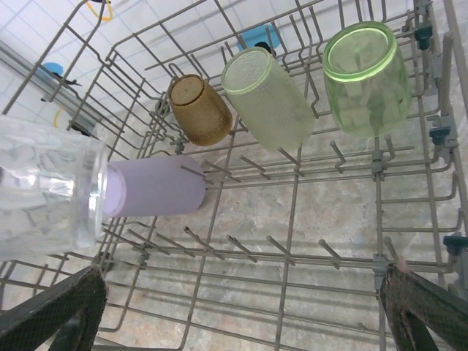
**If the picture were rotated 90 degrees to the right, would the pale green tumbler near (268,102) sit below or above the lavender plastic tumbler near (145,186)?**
below

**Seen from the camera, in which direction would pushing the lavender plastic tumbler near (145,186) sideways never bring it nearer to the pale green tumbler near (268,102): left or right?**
left

